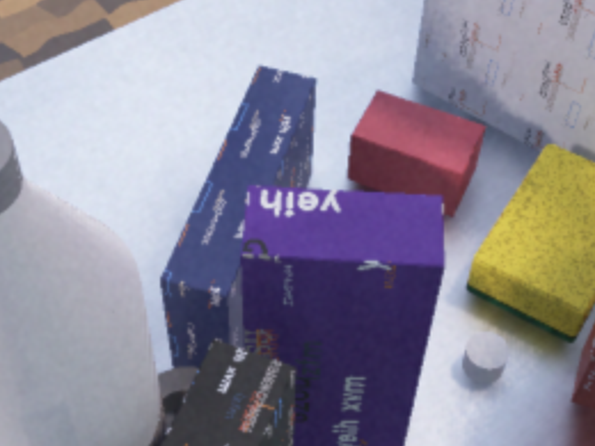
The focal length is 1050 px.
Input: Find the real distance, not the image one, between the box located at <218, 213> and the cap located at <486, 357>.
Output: 0.175 meters
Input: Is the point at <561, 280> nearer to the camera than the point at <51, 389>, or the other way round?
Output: the point at <51, 389>
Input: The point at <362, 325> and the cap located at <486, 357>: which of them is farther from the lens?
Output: the cap located at <486, 357>
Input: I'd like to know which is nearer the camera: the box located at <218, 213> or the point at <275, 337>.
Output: the point at <275, 337>
